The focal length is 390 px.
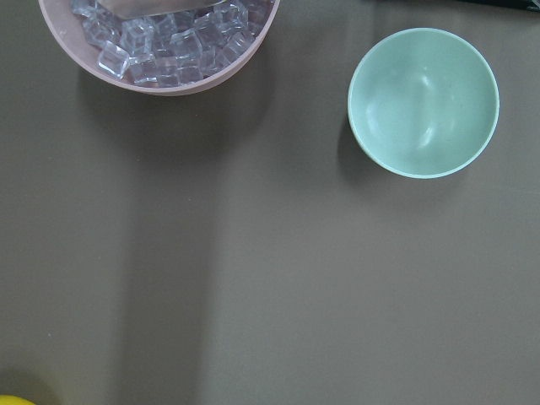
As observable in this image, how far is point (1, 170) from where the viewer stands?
0.40 m

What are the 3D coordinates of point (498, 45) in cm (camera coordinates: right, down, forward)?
(23.9, -16.4, 40.9)

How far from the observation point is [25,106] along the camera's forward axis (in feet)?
1.33

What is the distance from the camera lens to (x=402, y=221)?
0.41 metres

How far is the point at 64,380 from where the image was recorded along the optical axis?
1.319 feet

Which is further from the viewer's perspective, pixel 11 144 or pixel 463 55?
pixel 11 144

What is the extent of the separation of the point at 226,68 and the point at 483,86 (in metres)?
0.24

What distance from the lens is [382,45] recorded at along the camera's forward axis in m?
0.35

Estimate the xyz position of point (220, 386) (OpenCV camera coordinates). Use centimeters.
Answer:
(-5.2, 19.1, 40.4)

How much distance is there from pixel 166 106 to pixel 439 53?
274 millimetres

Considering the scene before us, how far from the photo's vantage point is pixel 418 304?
1.331ft

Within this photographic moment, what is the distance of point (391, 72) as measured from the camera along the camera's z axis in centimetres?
39.1

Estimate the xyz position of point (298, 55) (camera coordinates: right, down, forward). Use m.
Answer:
(0.028, -0.153, 0.408)

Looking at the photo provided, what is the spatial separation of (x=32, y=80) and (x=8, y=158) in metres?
0.08

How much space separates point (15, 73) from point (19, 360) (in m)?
0.30

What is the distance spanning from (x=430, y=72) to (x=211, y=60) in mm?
216

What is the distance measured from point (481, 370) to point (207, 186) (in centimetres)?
34.5

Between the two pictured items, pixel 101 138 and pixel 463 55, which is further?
pixel 101 138

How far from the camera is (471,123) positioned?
0.37 meters

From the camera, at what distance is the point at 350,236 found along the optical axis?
0.41 m
